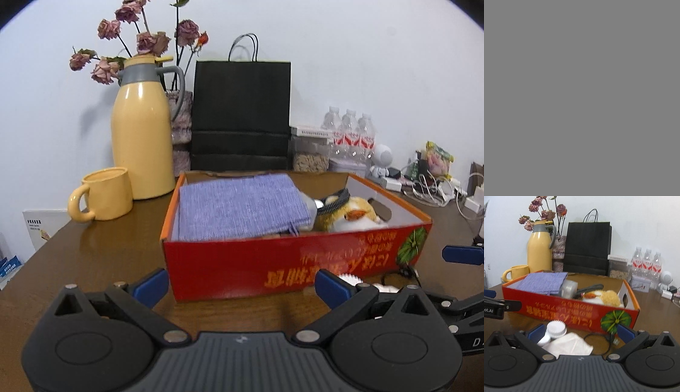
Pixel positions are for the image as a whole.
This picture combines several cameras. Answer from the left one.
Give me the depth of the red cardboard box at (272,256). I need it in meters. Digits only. 0.189
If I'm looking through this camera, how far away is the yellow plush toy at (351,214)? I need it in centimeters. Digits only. 26.5
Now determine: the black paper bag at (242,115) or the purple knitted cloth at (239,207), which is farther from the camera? black paper bag
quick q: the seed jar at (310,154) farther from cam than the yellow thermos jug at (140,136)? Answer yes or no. Yes.
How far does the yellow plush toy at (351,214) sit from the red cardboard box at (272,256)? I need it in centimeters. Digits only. 14.1
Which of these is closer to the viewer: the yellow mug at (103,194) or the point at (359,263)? point at (359,263)
